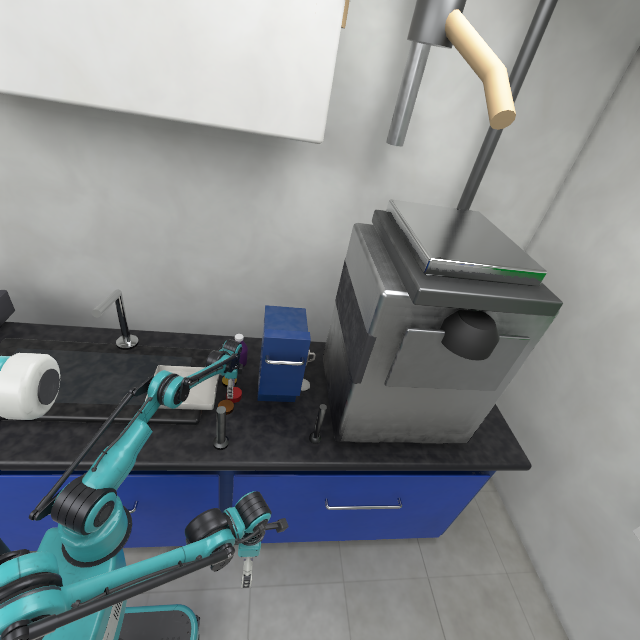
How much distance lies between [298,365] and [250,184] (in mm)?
1143

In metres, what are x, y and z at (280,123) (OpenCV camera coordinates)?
(-0.160, -0.797, 1.473)

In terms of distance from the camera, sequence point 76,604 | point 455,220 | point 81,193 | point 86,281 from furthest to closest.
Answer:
point 86,281 → point 81,193 → point 455,220 → point 76,604

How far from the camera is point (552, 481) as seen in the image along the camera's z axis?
2.127 meters

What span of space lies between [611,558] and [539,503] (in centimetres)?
45.8

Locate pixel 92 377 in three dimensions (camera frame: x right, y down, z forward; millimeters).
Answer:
(-1020, 258, 1629)

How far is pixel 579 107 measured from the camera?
1.958 m

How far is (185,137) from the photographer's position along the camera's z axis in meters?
1.872

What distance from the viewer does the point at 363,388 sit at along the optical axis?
1.386m

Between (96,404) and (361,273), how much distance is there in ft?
4.022

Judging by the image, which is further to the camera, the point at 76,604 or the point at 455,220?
the point at 455,220

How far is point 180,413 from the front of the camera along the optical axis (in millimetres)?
1558

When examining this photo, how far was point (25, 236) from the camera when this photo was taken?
211.0cm

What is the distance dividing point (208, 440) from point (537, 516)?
6.710 feet

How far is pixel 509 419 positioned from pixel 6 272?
133.78 inches

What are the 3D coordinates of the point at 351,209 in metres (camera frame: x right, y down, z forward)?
(0.190, -0.667, 2.192)

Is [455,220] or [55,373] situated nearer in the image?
[55,373]

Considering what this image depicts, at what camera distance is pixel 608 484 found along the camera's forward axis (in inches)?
70.85

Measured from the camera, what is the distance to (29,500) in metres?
1.515

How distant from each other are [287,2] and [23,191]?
5.565ft

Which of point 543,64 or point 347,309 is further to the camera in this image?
point 543,64

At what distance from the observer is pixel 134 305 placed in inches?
97.14

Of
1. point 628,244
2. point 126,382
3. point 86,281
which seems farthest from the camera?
point 86,281
